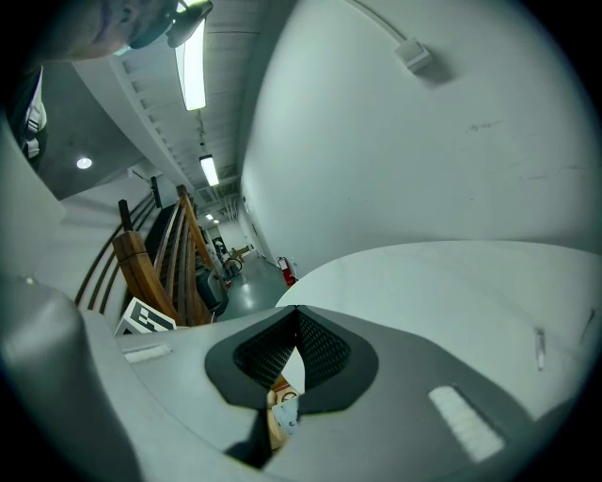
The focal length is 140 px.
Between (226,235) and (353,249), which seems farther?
(226,235)

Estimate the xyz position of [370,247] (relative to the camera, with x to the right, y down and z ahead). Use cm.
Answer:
(35.3, 3.6, 66.6)

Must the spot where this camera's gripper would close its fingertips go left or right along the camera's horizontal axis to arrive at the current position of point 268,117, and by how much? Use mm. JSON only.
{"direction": "left", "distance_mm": 246}

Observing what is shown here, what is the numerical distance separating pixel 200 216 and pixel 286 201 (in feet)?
11.289

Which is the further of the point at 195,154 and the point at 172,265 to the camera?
the point at 195,154

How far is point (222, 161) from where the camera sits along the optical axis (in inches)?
94.50

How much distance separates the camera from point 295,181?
3.352 ft

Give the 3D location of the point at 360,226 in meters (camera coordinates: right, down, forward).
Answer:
(0.305, -0.067, 0.671)

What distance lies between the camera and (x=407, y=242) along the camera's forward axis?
0.478 m

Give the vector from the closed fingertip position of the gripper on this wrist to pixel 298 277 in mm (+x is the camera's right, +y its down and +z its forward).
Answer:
(-3, 458, 1800)

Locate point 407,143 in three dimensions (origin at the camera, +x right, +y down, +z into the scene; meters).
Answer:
(0.344, -0.306, 0.335)

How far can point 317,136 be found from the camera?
2.118 feet

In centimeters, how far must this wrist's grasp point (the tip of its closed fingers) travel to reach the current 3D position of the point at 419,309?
26.4

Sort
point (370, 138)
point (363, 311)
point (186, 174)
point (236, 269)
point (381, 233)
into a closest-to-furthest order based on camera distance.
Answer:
1. point (363, 311)
2. point (370, 138)
3. point (381, 233)
4. point (186, 174)
5. point (236, 269)

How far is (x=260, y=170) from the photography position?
159.7 centimetres

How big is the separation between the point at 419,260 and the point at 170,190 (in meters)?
4.721

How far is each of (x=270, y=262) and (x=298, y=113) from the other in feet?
10.038

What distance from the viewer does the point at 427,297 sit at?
8.49 inches

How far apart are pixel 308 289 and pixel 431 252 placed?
40.2cm

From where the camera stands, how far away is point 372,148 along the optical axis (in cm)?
44.6

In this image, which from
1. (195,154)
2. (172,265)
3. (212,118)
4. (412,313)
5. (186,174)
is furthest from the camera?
(186,174)

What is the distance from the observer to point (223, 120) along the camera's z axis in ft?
4.647

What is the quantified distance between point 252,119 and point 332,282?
171.9cm

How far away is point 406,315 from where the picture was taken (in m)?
0.208

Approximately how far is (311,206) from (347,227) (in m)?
0.330

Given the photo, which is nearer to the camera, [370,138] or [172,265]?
[370,138]

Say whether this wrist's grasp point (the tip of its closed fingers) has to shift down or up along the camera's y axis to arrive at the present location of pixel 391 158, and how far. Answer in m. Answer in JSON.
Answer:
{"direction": "up", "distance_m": 0.338}
